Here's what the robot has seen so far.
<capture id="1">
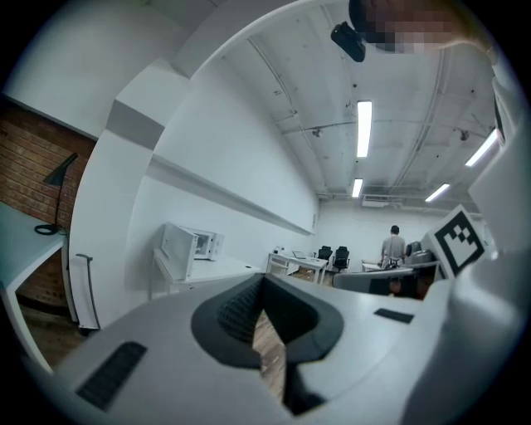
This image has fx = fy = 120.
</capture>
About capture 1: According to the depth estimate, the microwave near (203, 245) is 3.4 feet from the camera.
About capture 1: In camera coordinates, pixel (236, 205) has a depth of 5.4 feet.
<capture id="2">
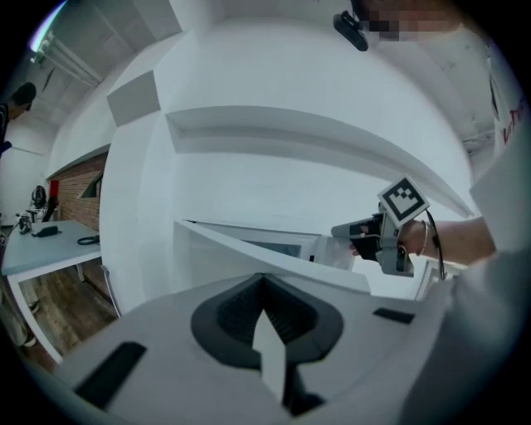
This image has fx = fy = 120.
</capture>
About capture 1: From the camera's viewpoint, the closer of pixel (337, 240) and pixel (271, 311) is pixel (271, 311).
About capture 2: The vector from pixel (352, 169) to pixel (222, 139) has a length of 2.4 feet.
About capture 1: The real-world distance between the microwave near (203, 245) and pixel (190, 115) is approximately 3.8 feet.
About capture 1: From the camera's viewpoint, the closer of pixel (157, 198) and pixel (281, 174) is pixel (157, 198).
